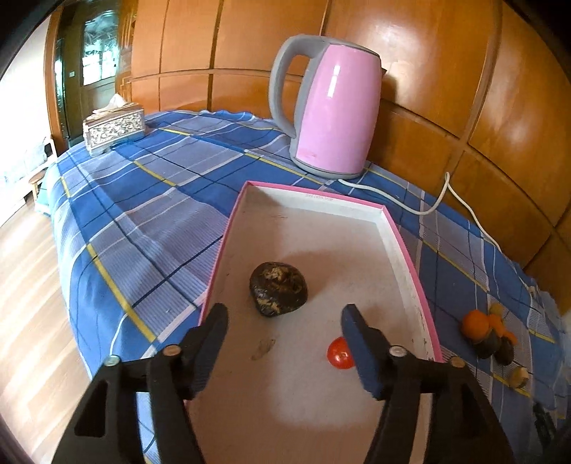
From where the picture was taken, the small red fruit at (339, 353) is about 14 cm away.
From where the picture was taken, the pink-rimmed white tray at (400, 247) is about 22 cm away.
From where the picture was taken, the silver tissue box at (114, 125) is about 35 cm away.
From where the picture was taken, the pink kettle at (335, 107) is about 28 cm away.
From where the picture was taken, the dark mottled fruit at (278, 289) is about 17 cm away.
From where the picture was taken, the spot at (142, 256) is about 19 cm away.
